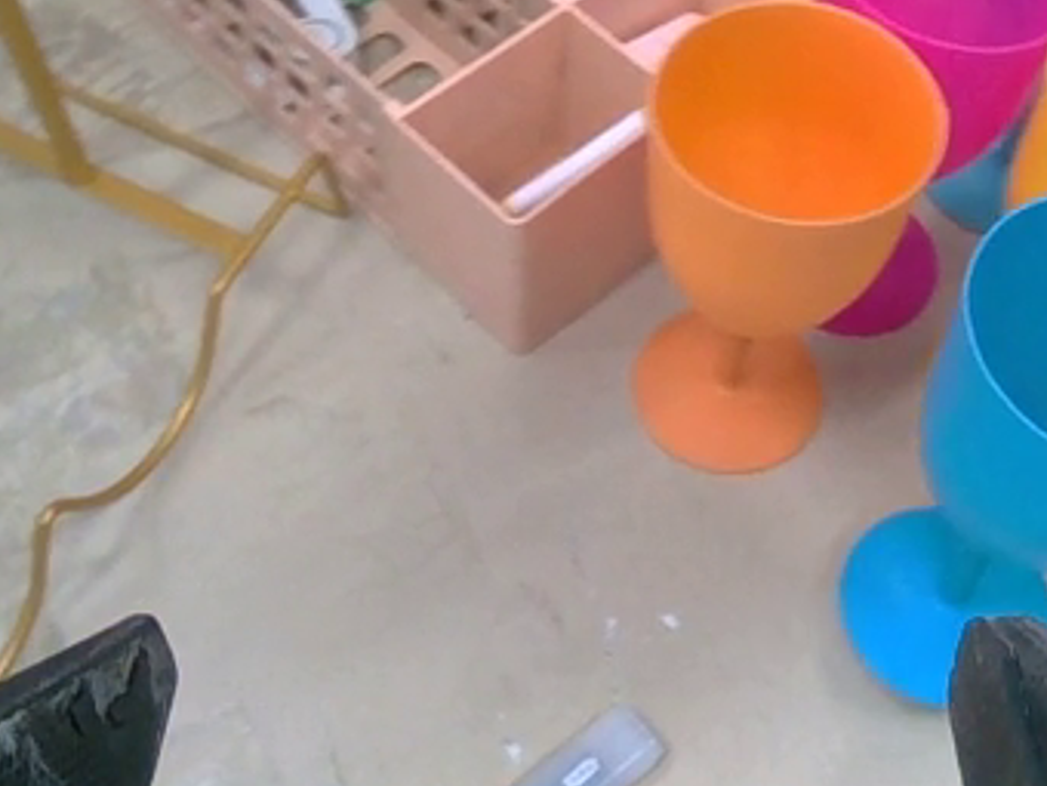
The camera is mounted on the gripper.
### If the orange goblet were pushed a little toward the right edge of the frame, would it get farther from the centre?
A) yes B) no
A

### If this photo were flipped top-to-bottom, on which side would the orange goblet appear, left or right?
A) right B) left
A

